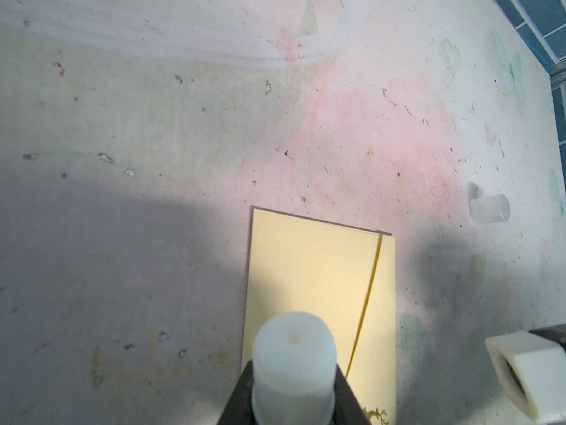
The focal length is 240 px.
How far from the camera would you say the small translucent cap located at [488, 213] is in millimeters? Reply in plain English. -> The range from the camera to the small translucent cap located at [488, 213] is 226 mm.
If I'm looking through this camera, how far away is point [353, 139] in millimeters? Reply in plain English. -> Measured from the camera, point [353, 139] is 172 mm away.
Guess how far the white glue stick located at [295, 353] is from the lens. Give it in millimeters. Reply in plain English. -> The white glue stick located at [295, 353] lies at roughly 58 mm from the camera.
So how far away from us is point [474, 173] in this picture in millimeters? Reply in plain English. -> Seen from the camera, point [474, 173] lies at a depth of 257 mm.
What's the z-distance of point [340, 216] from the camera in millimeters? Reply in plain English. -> The camera is separated from point [340, 216] by 153 mm.
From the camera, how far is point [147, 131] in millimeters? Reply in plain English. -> Point [147, 131] has a depth from the camera of 108 mm.
